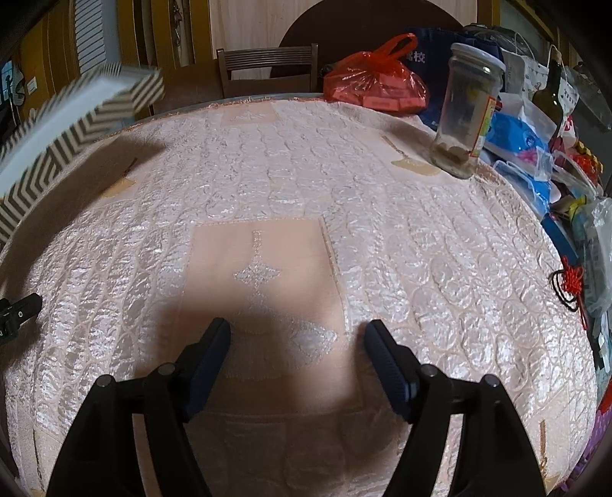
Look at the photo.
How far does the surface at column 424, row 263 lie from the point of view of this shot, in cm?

Depth: 14.8 centimeters.

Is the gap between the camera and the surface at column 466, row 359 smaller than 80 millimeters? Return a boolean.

False

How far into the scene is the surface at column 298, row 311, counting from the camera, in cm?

Approximately 12.8 centimeters.

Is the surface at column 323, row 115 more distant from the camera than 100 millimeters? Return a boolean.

True

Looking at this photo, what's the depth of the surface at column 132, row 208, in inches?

7.6 inches, roughly.

